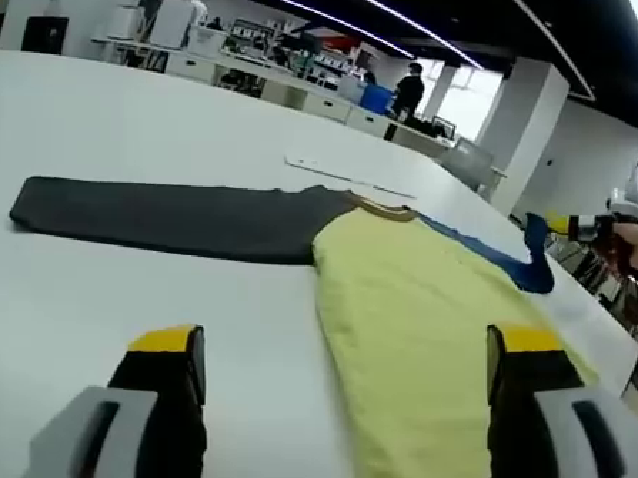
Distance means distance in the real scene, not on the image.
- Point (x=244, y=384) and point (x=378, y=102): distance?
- about 276.4 centimetres
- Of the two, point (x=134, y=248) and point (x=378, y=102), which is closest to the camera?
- point (x=134, y=248)
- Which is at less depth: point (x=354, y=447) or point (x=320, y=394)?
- point (x=354, y=447)
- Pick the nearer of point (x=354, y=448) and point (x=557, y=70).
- point (x=354, y=448)
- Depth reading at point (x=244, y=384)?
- about 16.9 centimetres
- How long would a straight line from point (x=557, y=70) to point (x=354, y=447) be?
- about 506.2 centimetres
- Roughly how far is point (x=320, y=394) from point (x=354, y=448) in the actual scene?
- about 4.4 centimetres
